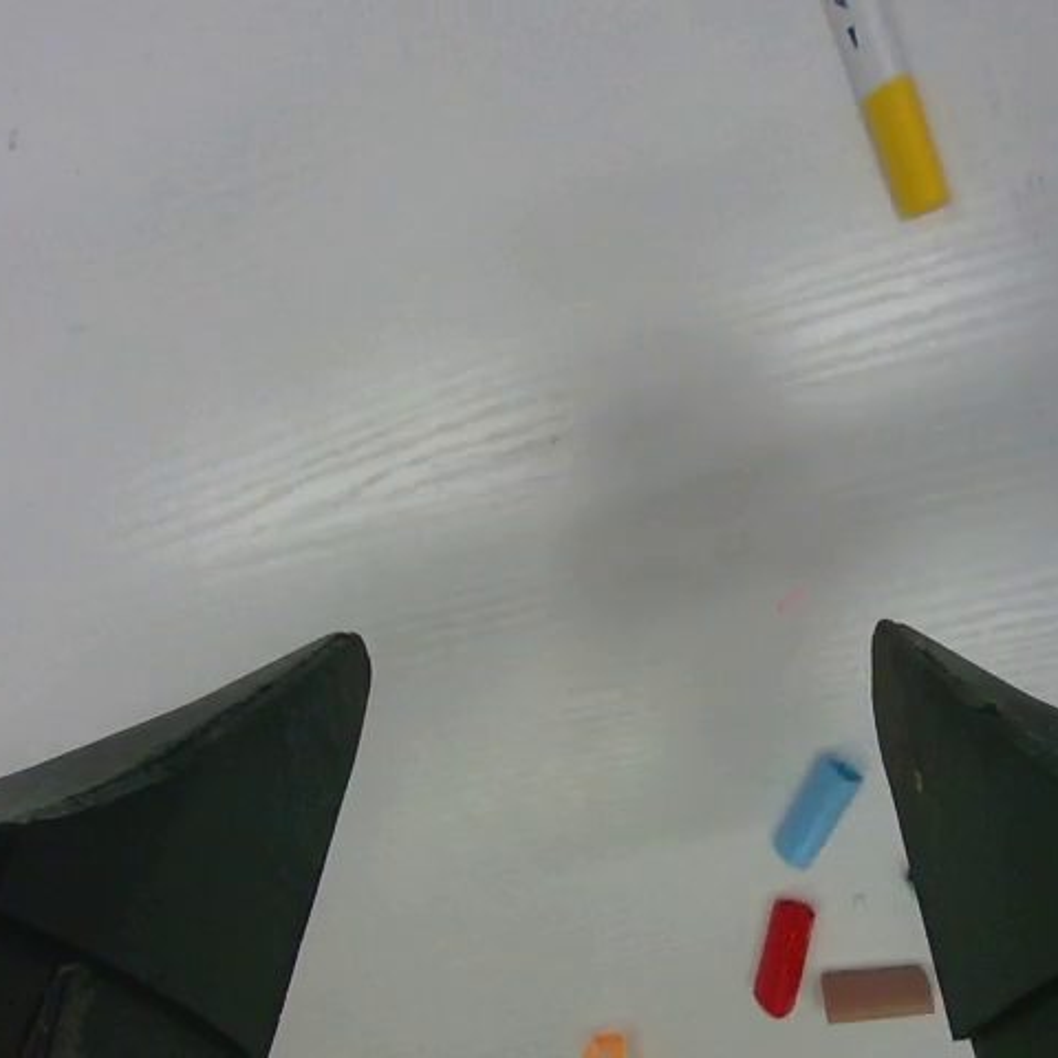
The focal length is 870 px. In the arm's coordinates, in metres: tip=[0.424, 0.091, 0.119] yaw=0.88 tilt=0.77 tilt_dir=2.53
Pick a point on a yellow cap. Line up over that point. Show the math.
Yellow cap: at (895, 115)
Going straight down, the gripper lands at: (654, 573)
Error right in the image ≈ 0.060 m
Error up in the image ≈ 0.113 m
Image right, in the arm's axes = (cos(yaw), sin(yaw)) = (cos(0.88), sin(0.88)) = (0.637, 0.771)
Image up, in the arm's axes = (-sin(yaw), cos(yaw)) = (-0.771, 0.637)
Move = error right * image right + error up * image up = 0.060 * (0.637, 0.771) + 0.113 * (-0.771, 0.637) = (-0.049, 0.118) m
Target = tip + move = (0.424, 0.091) + (-0.049, 0.118) = (0.375, 0.209) m
Distance to move = sqrt((-0.049)^2 + 0.118^2) = 0.128 m
Already lined up (within 0.02 m)? 0.128 >= 0.02, so no
